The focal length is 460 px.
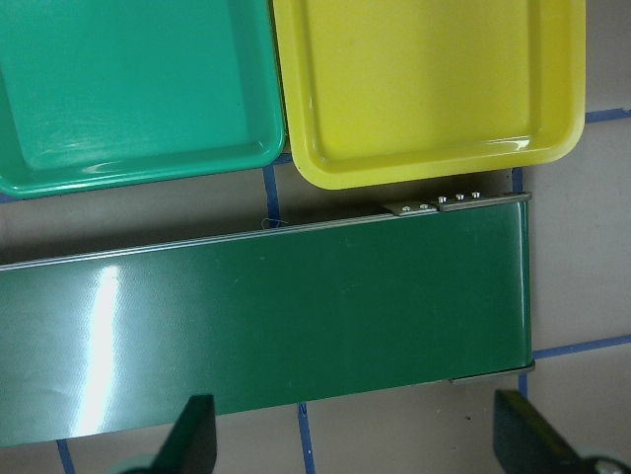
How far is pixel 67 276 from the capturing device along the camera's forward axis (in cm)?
35.9

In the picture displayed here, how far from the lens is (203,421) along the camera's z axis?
0.430 feet

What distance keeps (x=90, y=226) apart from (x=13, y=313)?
9.7cm

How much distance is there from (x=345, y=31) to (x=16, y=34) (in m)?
0.277

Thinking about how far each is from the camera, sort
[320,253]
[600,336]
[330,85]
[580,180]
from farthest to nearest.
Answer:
[600,336] > [580,180] > [330,85] > [320,253]

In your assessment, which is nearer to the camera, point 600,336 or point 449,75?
point 449,75

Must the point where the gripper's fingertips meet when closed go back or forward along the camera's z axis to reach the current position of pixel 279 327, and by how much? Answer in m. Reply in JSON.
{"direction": "forward", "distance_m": 0.223}

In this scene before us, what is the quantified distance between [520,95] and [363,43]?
0.155 metres

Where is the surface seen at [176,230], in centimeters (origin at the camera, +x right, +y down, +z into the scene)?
(-13.1, -0.6, 42.7)

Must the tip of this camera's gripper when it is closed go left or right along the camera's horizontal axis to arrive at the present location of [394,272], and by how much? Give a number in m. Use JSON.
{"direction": "right", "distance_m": 0.053}

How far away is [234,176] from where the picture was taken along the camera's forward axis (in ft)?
1.383

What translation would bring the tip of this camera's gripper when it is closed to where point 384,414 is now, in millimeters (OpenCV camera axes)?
(59, 130, 326)

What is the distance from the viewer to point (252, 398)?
39.4cm

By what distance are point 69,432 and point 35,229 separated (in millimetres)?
181

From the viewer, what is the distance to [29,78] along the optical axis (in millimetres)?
388

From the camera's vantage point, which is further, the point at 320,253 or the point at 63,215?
the point at 63,215

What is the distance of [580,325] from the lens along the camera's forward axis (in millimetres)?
485

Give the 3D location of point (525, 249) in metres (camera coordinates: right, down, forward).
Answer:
(0.176, 0.010, 0.390)

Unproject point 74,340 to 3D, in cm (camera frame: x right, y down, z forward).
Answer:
(-19.7, 8.3, 37.0)

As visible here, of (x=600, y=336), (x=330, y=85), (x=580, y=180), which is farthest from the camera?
(x=600, y=336)

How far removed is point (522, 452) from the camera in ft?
0.410

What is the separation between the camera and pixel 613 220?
1.520 ft

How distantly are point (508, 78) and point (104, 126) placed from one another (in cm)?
36.7

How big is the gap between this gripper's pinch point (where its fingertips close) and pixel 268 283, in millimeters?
222

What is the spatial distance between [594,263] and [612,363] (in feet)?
0.397

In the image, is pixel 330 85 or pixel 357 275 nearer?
pixel 357 275

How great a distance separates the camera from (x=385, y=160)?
41.7 centimetres
